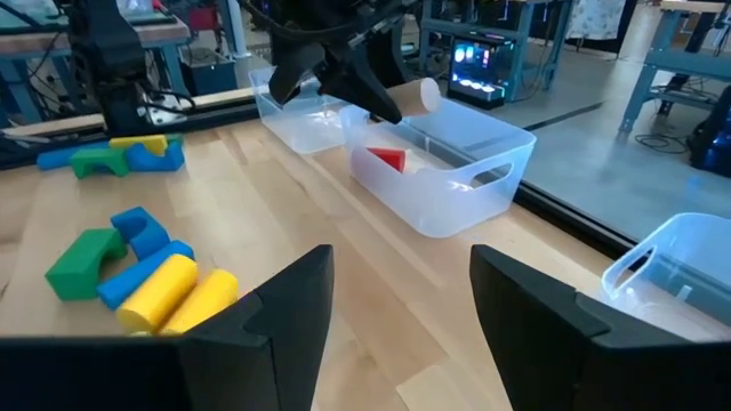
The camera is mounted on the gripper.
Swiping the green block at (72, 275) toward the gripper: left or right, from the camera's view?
right
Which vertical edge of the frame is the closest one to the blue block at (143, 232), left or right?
left
